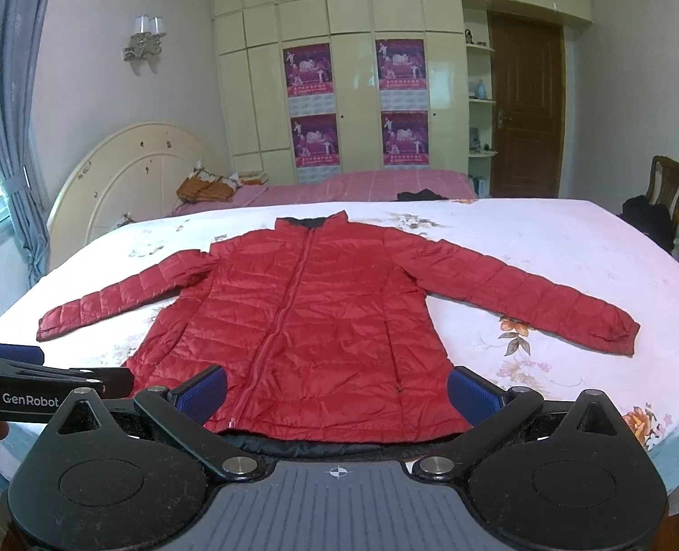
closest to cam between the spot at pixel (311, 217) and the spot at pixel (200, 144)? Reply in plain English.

The spot at pixel (311, 217) and the spot at pixel (200, 144) differ in depth, and the closer of them is the spot at pixel (311, 217).

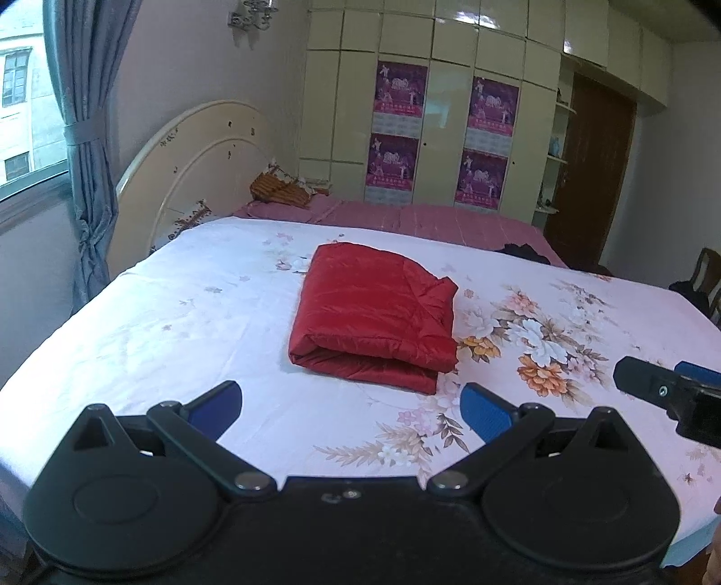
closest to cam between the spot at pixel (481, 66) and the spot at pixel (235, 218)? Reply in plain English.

The spot at pixel (481, 66) and the spot at pixel (235, 218) differ in depth, and the closer of them is the spot at pixel (235, 218).

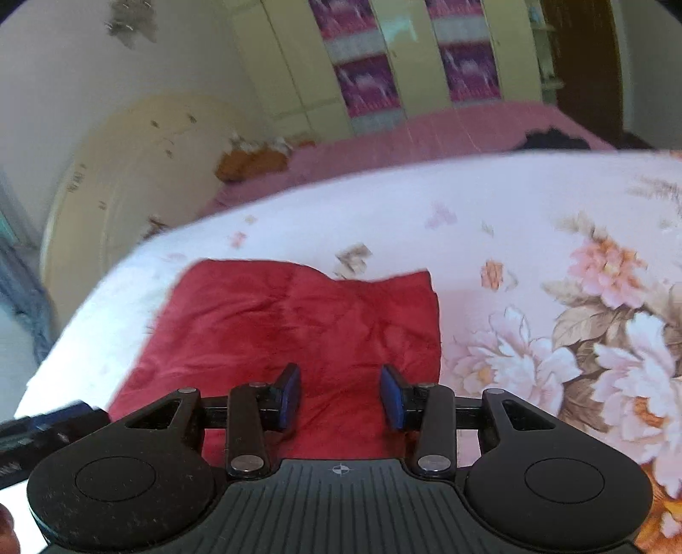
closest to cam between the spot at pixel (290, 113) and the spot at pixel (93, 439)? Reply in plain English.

The spot at pixel (290, 113) and the spot at pixel (93, 439) differ in depth, and the closer of them is the spot at pixel (93, 439).

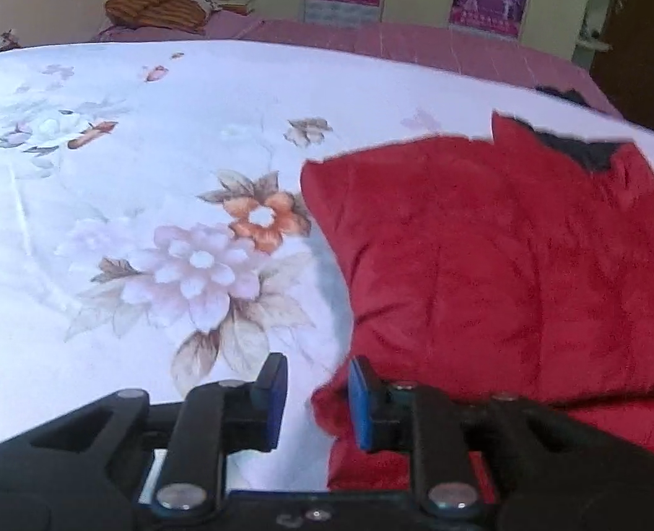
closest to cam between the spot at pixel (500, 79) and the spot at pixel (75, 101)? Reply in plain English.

The spot at pixel (500, 79) and the spot at pixel (75, 101) differ in depth, and the closer of them is the spot at pixel (75, 101).

